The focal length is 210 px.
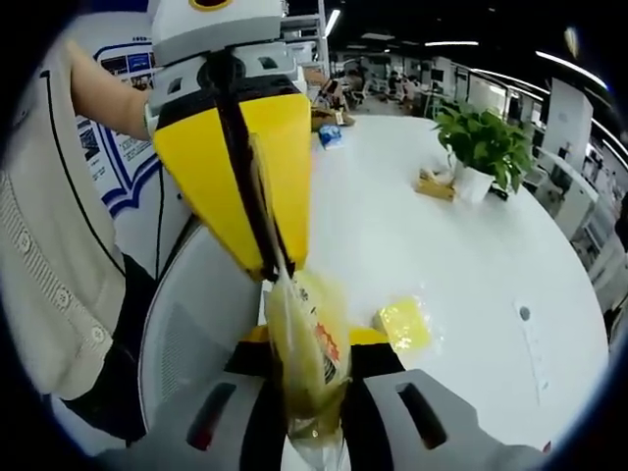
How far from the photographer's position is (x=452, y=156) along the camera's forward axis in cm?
58.4

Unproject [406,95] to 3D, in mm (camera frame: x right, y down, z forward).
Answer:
(2423, -3621, 4231)

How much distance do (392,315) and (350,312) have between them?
8.5 cm

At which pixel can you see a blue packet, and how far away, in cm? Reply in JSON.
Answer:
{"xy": [331, 135], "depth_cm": 95.8}

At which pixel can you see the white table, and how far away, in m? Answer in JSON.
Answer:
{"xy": [461, 255], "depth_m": 0.421}

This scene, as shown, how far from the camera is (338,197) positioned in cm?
63.3

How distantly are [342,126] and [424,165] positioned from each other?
0.70 m

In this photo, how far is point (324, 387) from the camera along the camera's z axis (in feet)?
0.20

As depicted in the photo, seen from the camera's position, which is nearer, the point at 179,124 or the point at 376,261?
the point at 179,124

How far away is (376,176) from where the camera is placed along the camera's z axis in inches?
28.13

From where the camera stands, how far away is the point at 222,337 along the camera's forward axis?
1.025 ft

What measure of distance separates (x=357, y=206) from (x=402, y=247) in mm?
191

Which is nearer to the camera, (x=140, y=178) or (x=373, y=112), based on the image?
(x=140, y=178)

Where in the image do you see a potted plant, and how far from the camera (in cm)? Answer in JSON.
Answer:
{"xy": [481, 142], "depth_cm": 39.3}

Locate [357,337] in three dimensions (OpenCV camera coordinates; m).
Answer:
(0.020, 0.049, 0.086)

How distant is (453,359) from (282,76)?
440 mm

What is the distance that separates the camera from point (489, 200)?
22.46 inches

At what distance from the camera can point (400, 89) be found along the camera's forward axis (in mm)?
4213

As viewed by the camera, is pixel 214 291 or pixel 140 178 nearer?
pixel 214 291

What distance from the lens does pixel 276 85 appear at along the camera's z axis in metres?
0.07

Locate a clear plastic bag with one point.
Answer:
[309,365]

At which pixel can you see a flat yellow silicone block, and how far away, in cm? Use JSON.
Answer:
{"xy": [405, 324], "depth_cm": 29.1}
